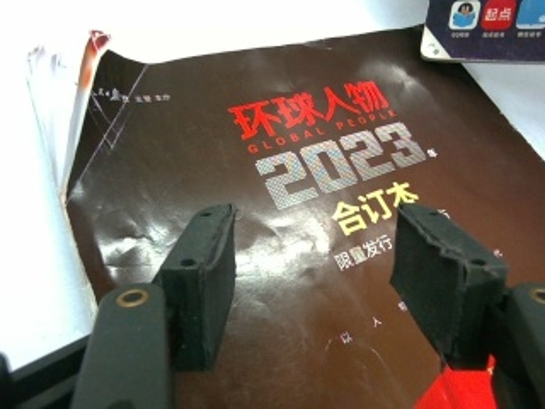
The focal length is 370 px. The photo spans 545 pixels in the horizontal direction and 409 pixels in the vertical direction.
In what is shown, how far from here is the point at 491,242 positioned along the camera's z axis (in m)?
0.15

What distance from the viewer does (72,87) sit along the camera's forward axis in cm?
11.8

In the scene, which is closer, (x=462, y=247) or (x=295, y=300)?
(x=462, y=247)

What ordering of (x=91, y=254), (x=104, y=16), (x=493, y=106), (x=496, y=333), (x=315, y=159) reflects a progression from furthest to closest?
(x=493, y=106), (x=104, y=16), (x=315, y=159), (x=91, y=254), (x=496, y=333)

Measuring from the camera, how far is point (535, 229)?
0.530ft

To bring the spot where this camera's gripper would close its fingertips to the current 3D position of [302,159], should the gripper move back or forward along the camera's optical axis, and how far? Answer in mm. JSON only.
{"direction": "forward", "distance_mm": 38}

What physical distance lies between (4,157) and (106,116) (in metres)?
0.04

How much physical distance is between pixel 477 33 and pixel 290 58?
0.10 meters

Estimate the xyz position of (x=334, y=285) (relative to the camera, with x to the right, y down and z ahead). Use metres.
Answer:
(0.022, 0.028, 0.128)

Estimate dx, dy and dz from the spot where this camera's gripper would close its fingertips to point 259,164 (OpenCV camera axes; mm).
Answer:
(-19, -23, 33)

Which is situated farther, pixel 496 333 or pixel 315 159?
pixel 315 159

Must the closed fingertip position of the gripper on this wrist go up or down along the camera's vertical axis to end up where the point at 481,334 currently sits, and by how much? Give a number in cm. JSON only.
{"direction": "down", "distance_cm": 1.8}

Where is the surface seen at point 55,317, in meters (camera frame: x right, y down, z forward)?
(-0.064, 0.033, 0.110)

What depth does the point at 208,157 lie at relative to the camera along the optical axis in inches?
5.59

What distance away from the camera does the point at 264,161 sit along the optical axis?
147mm

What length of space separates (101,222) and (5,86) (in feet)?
0.26

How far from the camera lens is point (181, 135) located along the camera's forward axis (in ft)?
0.47

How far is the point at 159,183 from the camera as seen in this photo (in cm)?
13.1

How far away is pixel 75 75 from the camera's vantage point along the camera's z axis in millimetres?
119

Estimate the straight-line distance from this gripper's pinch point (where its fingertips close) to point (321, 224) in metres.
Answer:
0.03

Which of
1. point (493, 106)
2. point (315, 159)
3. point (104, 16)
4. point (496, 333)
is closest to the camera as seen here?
point (496, 333)

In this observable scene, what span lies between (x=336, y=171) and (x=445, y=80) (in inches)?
3.89

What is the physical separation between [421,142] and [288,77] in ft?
0.23

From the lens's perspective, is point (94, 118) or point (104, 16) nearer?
point (94, 118)

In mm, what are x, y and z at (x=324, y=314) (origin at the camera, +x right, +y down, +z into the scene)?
(17, 37, 123)

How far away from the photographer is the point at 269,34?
19.3 cm

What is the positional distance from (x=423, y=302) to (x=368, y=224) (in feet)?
0.21
